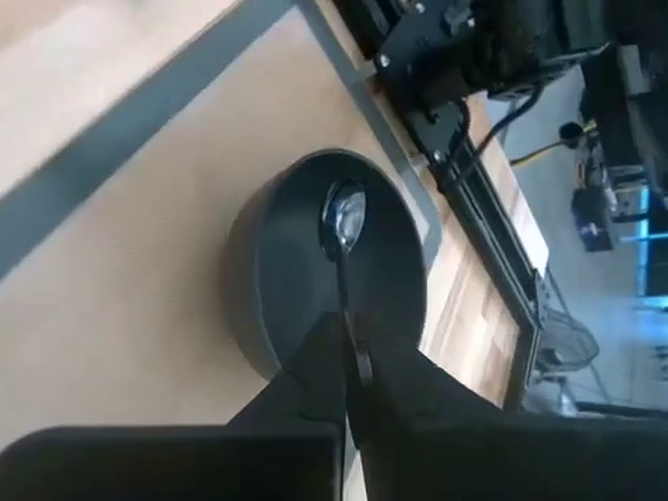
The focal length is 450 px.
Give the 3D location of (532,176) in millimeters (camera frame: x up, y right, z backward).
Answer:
(520, 1381, -3272)

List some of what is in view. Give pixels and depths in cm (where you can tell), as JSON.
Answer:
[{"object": "dark spoon", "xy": [341, 265]}, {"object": "bowl", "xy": [276, 258], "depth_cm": 30.2}]

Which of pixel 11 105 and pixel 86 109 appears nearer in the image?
pixel 11 105

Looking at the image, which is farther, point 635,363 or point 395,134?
point 635,363

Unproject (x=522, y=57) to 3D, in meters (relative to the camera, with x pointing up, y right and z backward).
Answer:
(0.148, 0.144, -0.359)

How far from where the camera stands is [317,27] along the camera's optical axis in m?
0.370

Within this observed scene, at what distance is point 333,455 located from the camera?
0.036m

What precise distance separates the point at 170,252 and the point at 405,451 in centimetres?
21.9

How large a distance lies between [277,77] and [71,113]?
15.5 cm

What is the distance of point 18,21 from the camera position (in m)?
0.204

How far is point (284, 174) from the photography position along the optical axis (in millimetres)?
239

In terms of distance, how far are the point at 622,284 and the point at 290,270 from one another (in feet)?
18.081

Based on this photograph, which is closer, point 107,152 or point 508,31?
point 107,152

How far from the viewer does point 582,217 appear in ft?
13.140

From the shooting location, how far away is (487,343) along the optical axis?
0.549 meters

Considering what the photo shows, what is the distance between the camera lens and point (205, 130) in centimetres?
27.8

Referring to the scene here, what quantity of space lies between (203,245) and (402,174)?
0.238 m

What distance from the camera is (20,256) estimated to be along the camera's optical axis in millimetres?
195
